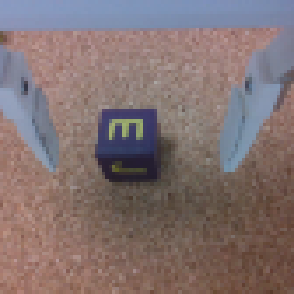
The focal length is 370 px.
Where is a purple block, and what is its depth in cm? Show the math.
Pixel: (127, 145)
Edges: (127, 110), (127, 180)
Size in the image = 180 - 110 = 70 px
Physical size: about 4.4 cm
Distance from the camera = focal length * physical size / size in the image = 370 * 4.4 / 70 = 23.3 cm
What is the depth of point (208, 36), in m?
0.297
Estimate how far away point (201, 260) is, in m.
0.210
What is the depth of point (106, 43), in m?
0.305
